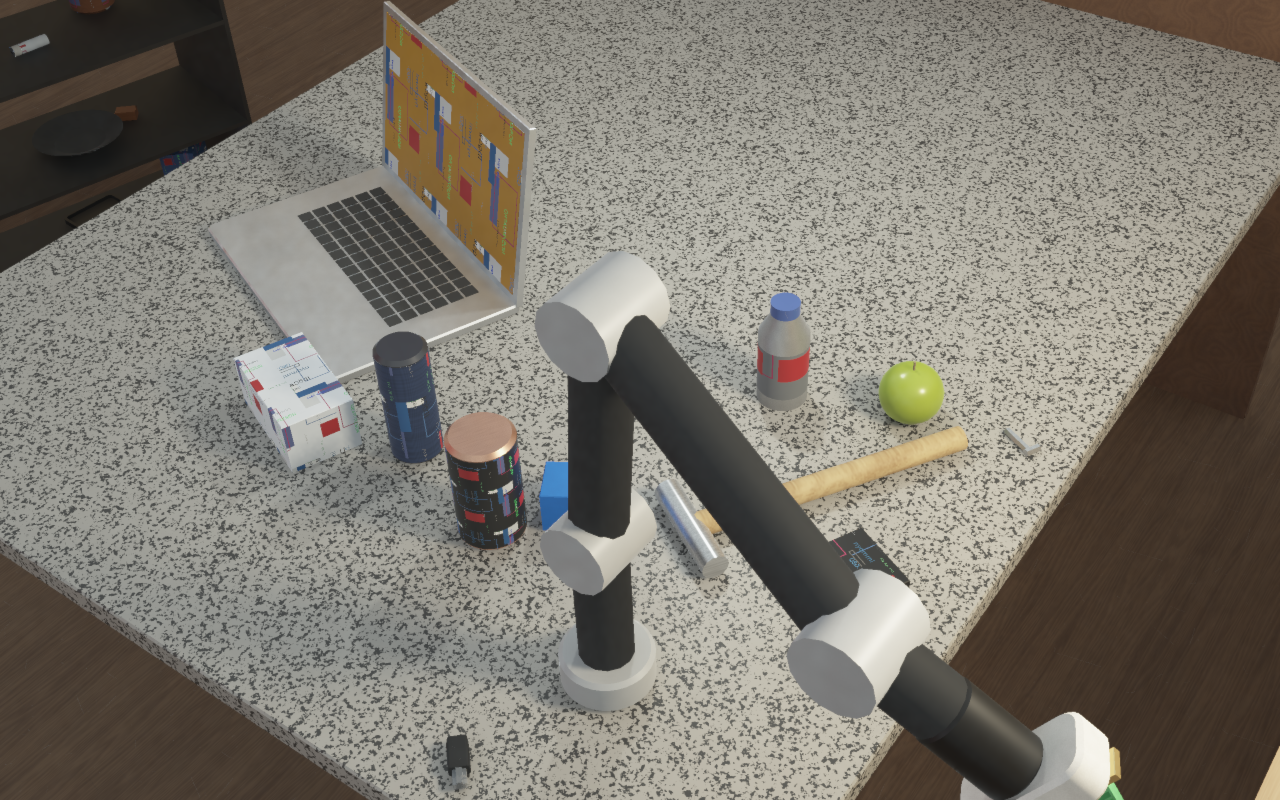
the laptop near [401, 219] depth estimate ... 1.78 m
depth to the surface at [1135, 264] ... 1.68 m
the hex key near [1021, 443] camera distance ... 1.46 m
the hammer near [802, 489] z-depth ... 1.40 m
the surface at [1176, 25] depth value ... 2.08 m
